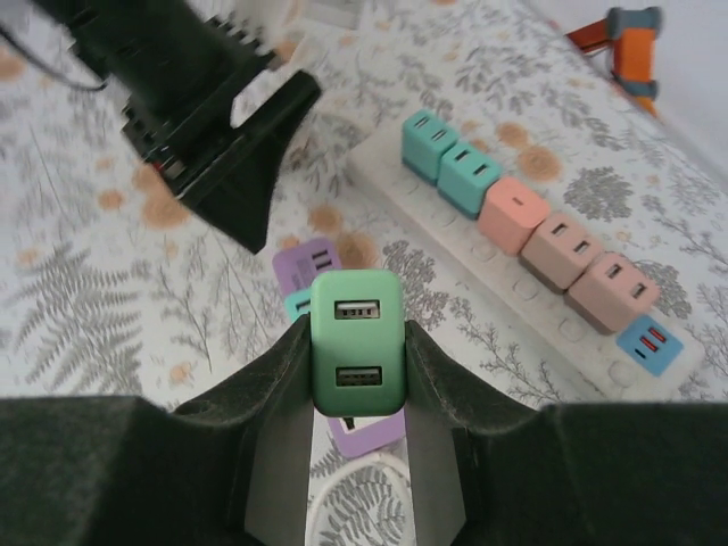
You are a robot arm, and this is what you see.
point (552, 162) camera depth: 16 in.
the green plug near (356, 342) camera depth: 5 in.
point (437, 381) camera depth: 4 in.
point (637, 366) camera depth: 12 in.
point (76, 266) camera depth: 15 in.
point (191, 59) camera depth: 9 in.
